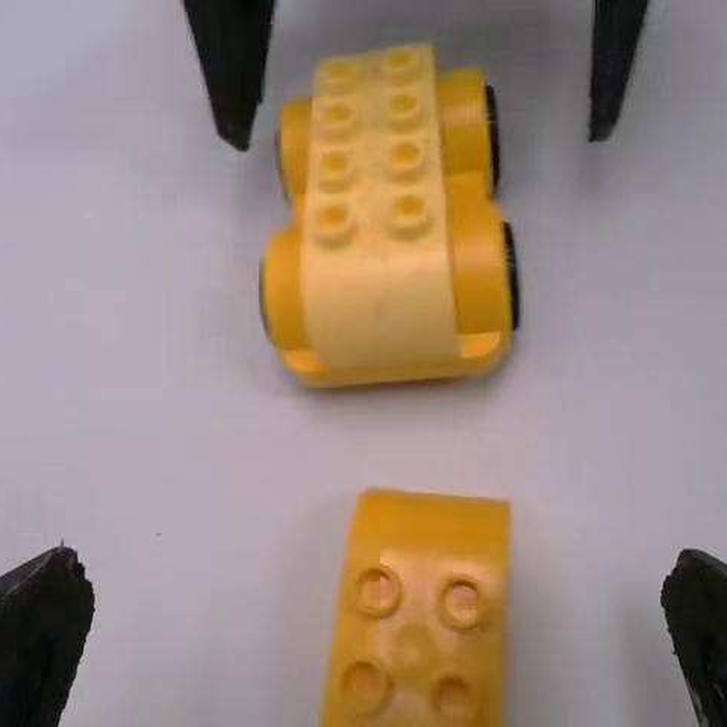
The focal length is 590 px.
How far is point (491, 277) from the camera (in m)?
0.13
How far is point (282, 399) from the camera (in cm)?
15.9
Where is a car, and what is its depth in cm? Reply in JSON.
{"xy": [379, 244], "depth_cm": 12.4}
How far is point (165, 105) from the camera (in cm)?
22.4
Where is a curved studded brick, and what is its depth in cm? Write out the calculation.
Position in the image: (415, 627)
Opposite edges: (336, 607), (504, 613)
Size in the image = sqrt((504 - 336)^2 + (613 - 607)^2) = 168 px
Actual size: about 3.1 cm
Depth = focal length * actual size / size in the image = 590 * 3.1 / 168 = 10.9 cm
